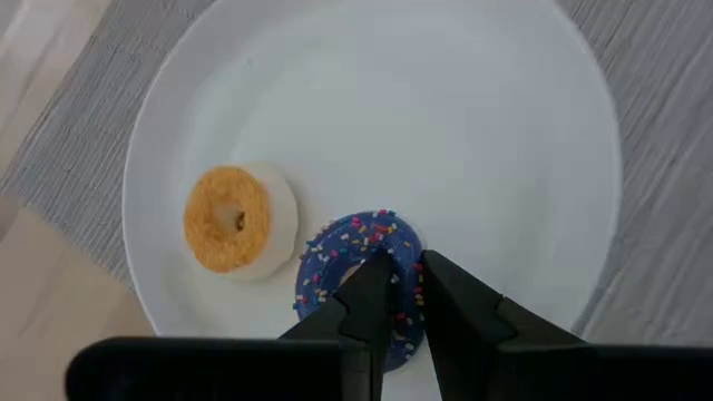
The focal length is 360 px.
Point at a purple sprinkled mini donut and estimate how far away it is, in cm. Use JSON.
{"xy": [335, 251], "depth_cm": 10.2}
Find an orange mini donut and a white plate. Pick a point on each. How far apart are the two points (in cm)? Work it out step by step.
Orange mini donut: pixel (228, 218), depth ≈ 14.0 cm
White plate: pixel (468, 124), depth ≈ 14.0 cm
Offset in the image plane ≈ 10.0 cm
Depth offset = 14.0 - 14.0 = 0.0 cm
Total distance = sqrt(offset in the image plane^2 + depth offset^2) = sqrt(10.0^2 + 0.0^2) = 10.0 cm
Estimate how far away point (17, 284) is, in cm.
19.2
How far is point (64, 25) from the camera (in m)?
0.215
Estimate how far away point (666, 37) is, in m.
0.132
